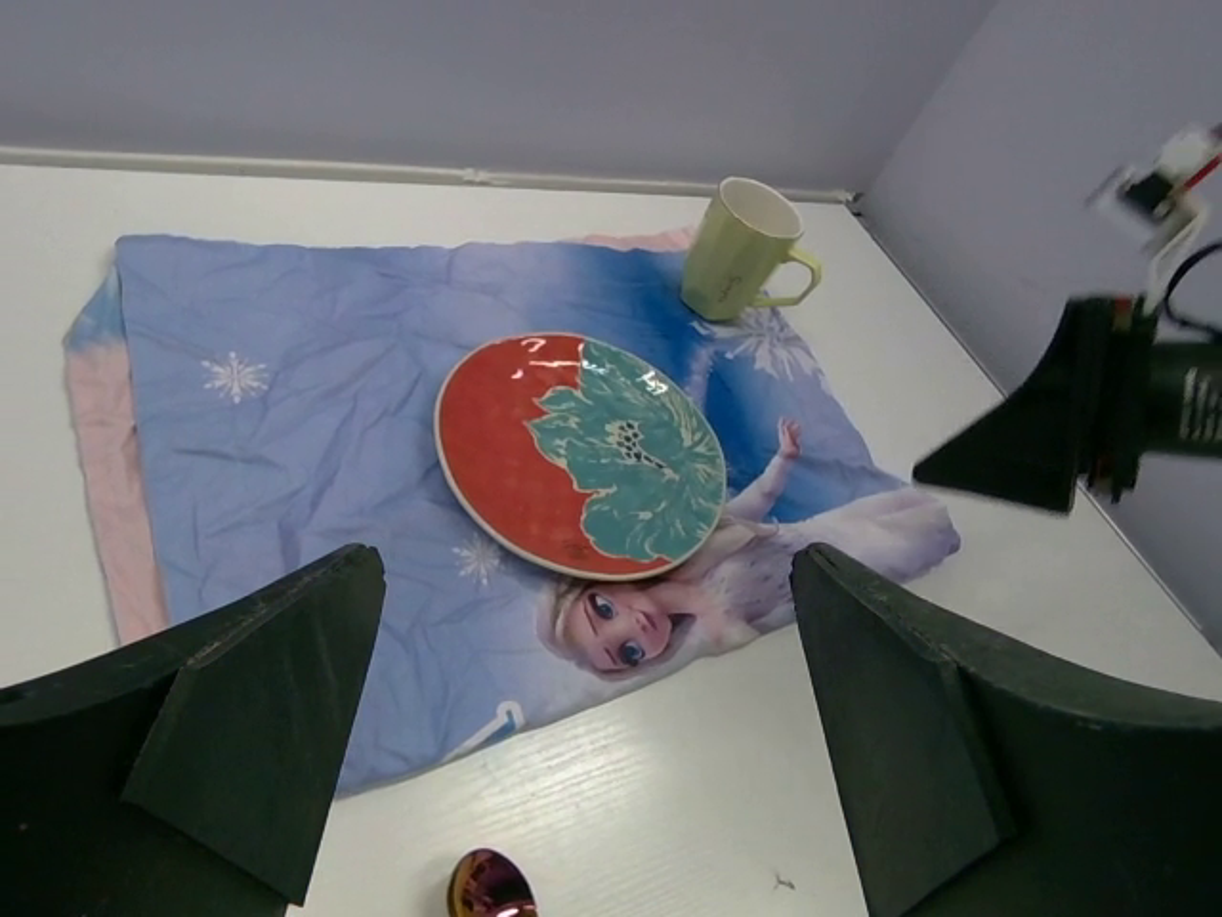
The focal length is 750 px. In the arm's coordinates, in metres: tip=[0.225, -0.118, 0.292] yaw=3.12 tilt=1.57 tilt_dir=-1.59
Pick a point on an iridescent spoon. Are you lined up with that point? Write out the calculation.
Iridescent spoon: at (489, 887)
Going straight down, the gripper lands at: (411, 856)
Error right in the picture ≈ 0.035 m
Error up in the picture ≈ -0.015 m
Picture right, in the arm's axes = (cos(yaw), sin(yaw)) = (cos(3.12), sin(3.12)) = (-1.000, 0.022)
Picture up, in the arm's axes = (-sin(yaw), cos(yaw)) = (-0.022, -1.000)
Move = error right × picture right + error up × picture up = 0.035 × (-1.000, 0.022) + (-0.015) × (-0.022, -1.000) = (-0.035, 0.016) m
New position = tip + move = (0.225, -0.118) + (-0.035, 0.016) = (0.190, -0.102) m
Distance to move = √((-0.035)² + 0.016²) = 0.038 m
Lined up (within 0.02 m)? 0.038 ≥ 0.02, so no
